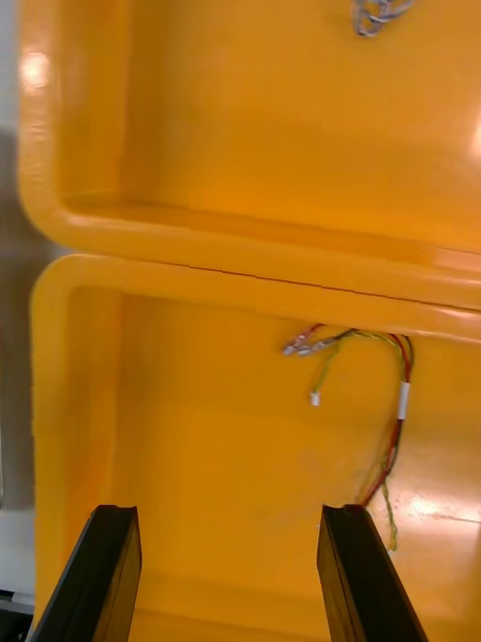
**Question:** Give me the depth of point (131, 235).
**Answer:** 0.165 metres

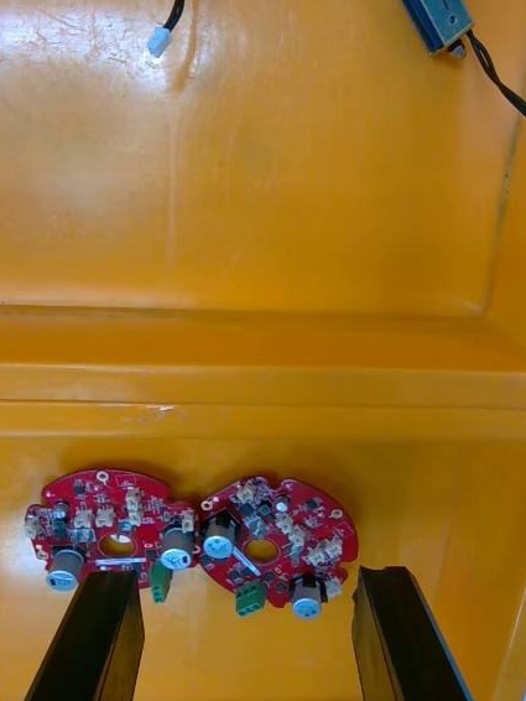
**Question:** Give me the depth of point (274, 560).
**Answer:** 0.272 metres

